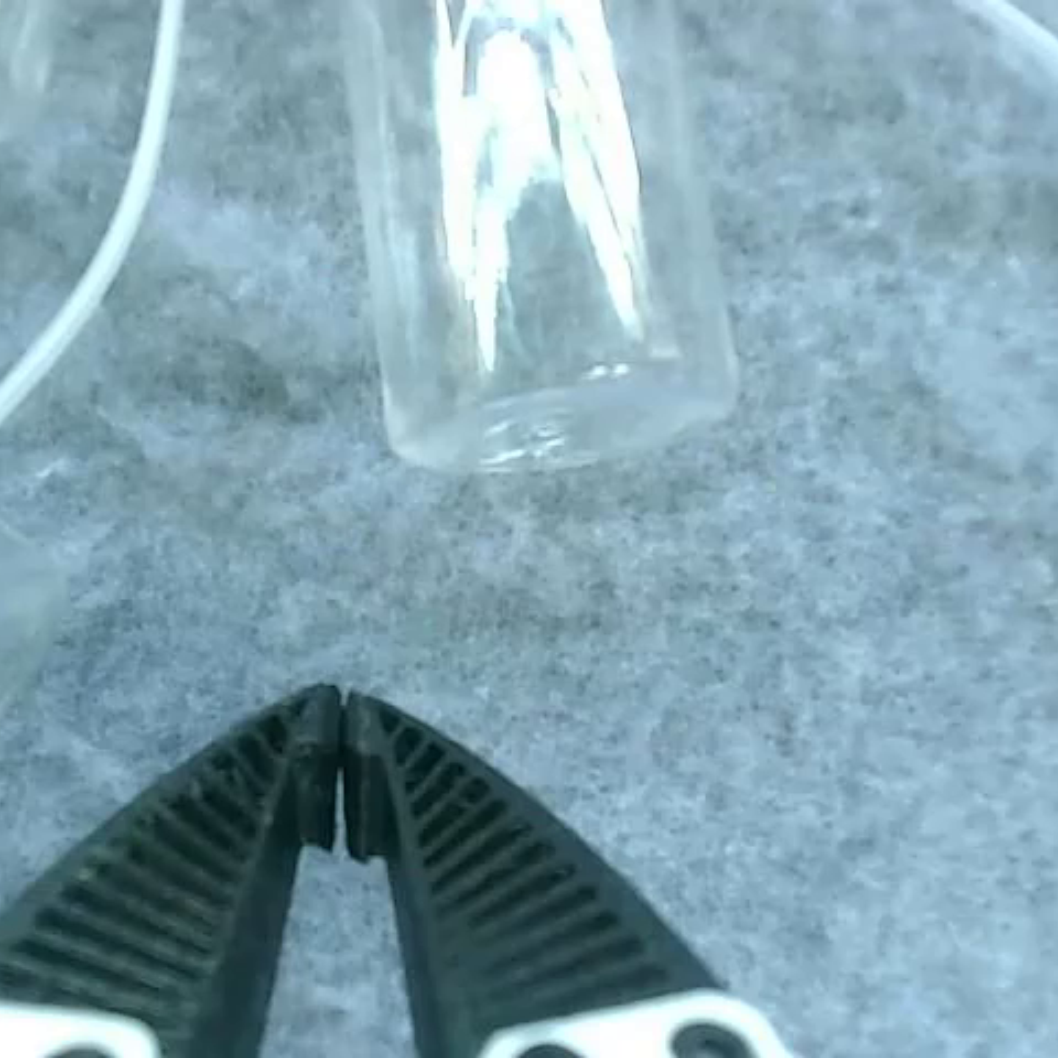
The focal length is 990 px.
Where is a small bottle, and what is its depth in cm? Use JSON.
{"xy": [547, 276], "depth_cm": 14.3}
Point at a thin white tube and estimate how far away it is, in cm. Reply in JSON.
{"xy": [47, 351], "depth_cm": 14.3}
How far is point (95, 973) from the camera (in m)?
0.08
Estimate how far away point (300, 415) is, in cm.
14.1
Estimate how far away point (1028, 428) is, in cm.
13.8
